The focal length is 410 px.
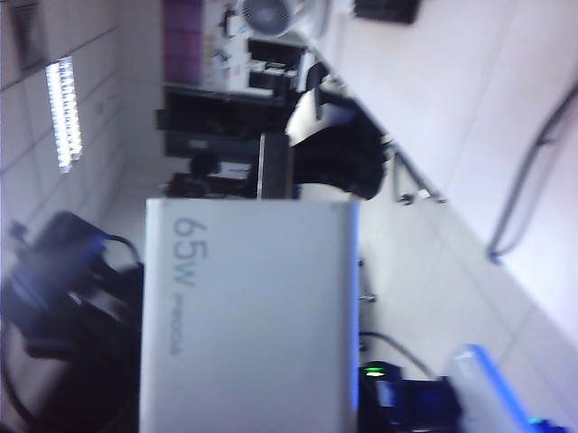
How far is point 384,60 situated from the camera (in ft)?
2.949

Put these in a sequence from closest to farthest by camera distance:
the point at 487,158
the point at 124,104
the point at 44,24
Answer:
1. the point at 487,158
2. the point at 44,24
3. the point at 124,104

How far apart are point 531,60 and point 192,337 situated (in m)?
0.514

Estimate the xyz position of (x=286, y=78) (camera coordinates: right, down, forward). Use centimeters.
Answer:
(-7.0, -128.7, 385.0)

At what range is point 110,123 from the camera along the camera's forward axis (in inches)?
187.78

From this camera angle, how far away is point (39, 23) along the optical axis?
10.641ft

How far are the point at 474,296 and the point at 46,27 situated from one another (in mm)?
3724

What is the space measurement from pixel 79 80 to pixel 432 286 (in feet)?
12.346

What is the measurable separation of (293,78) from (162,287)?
3876 mm

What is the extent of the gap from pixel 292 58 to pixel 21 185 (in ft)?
7.980

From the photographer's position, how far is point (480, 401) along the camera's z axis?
0.486m

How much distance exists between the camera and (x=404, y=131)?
2.536 ft

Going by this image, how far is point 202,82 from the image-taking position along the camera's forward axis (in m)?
5.063

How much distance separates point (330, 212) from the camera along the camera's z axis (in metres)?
0.076

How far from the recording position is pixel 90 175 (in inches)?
171.67

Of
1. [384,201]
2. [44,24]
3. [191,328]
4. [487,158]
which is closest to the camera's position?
[191,328]

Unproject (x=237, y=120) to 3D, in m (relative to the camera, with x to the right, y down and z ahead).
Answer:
(-0.700, -1.164, 5.031)

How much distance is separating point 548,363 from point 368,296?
1466 millimetres

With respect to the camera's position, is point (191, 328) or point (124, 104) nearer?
point (191, 328)

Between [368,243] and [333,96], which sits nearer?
[333,96]

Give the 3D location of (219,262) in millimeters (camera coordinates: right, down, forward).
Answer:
(-14, 9, 76)

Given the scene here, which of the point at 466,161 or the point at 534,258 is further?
the point at 466,161

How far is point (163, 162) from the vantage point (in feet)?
17.270
